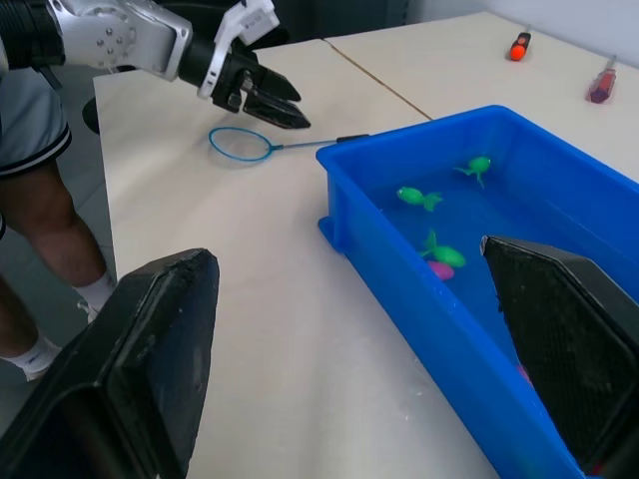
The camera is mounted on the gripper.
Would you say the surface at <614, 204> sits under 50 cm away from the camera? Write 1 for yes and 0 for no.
1
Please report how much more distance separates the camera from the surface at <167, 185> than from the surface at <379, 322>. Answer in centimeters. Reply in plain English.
Approximately 11.2 cm.
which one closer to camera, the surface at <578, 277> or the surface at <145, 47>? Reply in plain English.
The surface at <578, 277> is closer to the camera.
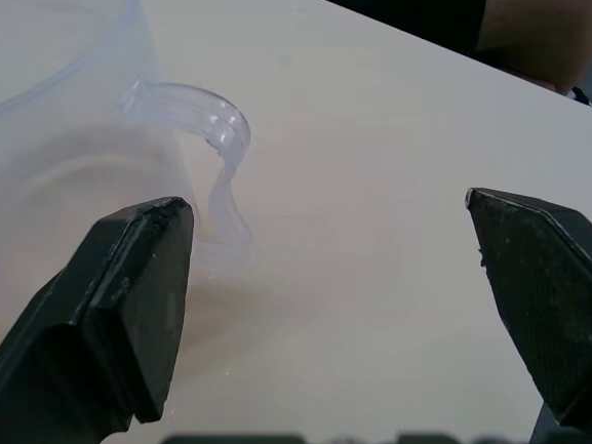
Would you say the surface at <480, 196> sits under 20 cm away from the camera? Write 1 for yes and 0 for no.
1
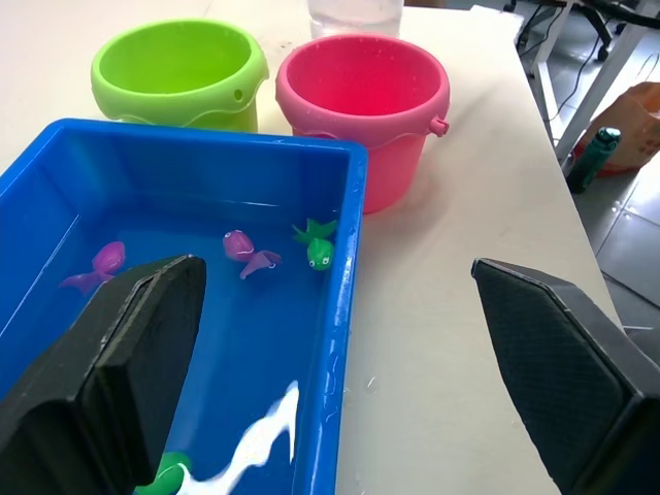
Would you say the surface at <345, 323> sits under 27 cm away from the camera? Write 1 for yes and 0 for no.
1
